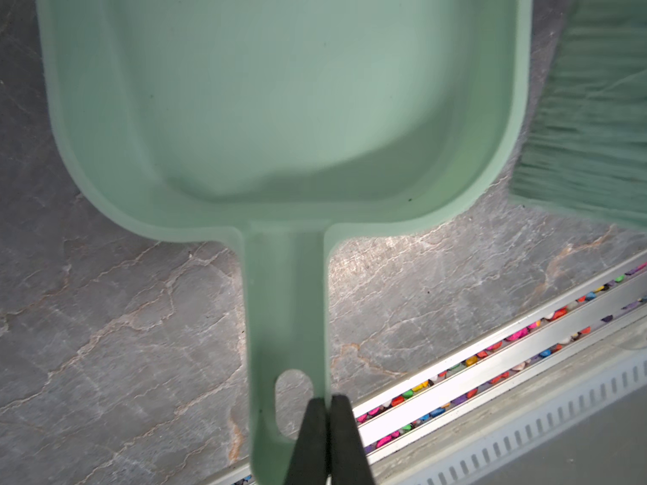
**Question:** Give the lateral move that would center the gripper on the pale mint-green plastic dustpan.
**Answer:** 20 millimetres to the left.

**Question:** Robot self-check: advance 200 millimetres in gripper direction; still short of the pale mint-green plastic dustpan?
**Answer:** No.

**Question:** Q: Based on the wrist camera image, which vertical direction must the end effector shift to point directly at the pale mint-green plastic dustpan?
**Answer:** Up.

